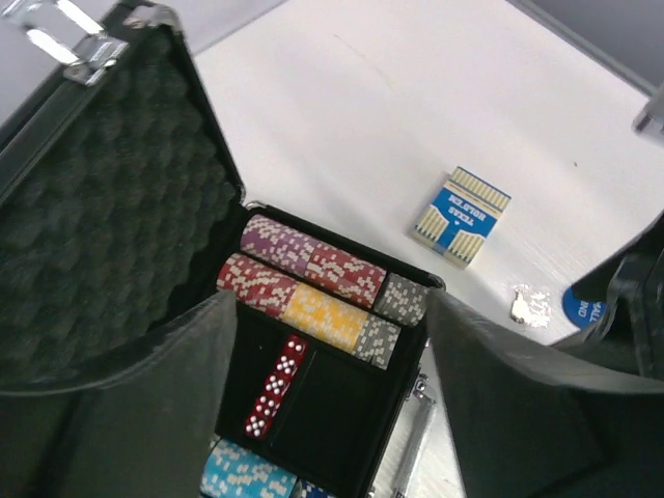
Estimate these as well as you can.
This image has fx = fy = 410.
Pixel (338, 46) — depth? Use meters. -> 0.519
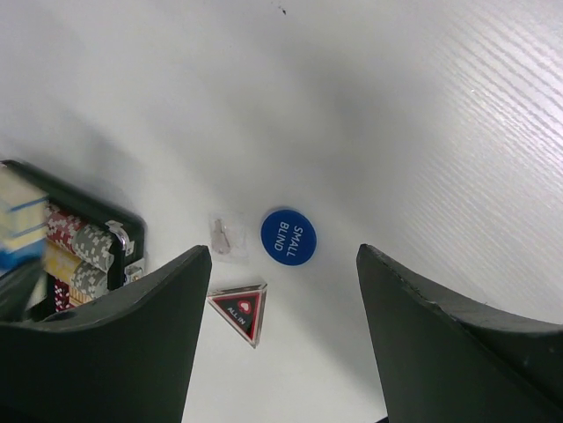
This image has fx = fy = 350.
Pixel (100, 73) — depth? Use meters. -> 0.309
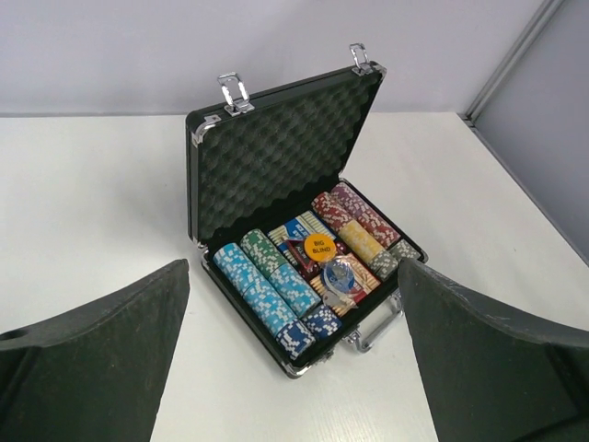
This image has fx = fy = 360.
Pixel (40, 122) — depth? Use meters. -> 0.605
